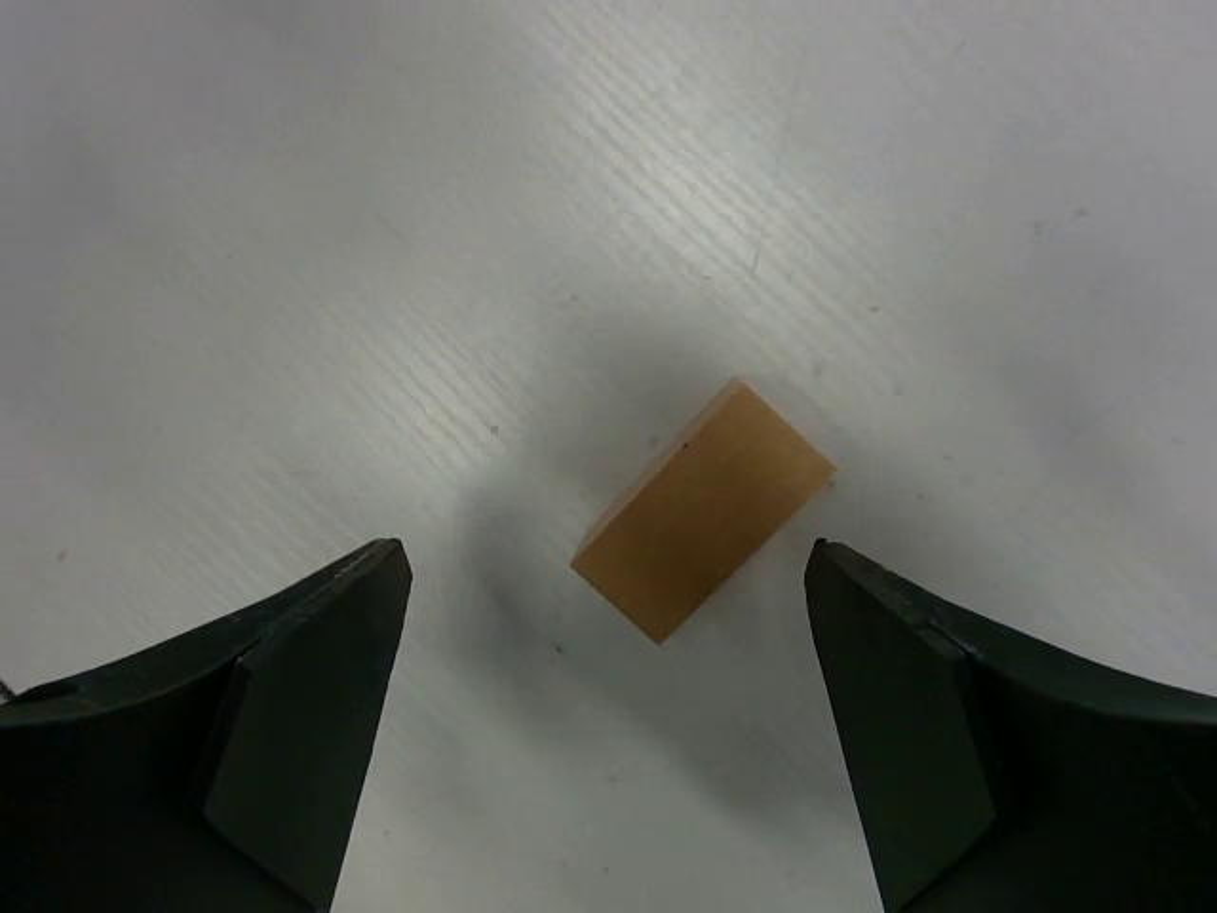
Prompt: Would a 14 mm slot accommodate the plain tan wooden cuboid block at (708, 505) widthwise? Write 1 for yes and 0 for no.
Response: 0

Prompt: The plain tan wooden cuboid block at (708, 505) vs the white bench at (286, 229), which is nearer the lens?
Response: The plain tan wooden cuboid block is nearer the lens.

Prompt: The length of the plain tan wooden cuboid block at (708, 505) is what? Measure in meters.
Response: 0.05 m or so.

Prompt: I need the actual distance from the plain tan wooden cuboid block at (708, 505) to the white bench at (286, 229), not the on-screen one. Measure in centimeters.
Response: Approximately 12 cm.

